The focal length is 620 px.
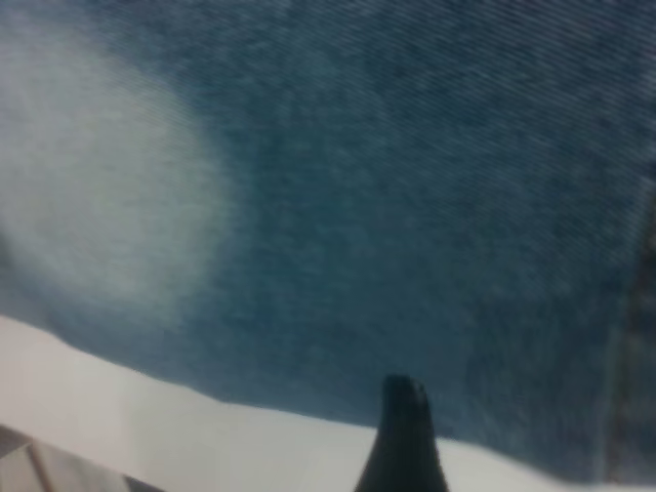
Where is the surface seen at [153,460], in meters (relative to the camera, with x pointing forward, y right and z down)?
(0.270, -0.073, 0.090)

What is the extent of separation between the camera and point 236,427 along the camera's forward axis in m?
0.22

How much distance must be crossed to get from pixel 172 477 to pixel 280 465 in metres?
0.07

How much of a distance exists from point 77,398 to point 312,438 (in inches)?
5.77

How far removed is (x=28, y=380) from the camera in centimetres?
32.0

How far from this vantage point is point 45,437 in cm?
33.5

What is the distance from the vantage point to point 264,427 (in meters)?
0.21

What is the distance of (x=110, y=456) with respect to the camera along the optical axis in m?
0.29

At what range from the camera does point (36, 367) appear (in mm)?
307

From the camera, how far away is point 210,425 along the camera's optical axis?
232mm

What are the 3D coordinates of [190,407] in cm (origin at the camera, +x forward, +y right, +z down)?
(23.5, -5.0, 5.9)

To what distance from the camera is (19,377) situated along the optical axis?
0.33m

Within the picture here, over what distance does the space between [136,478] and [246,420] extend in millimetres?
102

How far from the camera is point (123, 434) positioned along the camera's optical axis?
0.911 ft

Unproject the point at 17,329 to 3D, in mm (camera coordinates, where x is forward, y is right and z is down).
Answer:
(301, -146, 37)
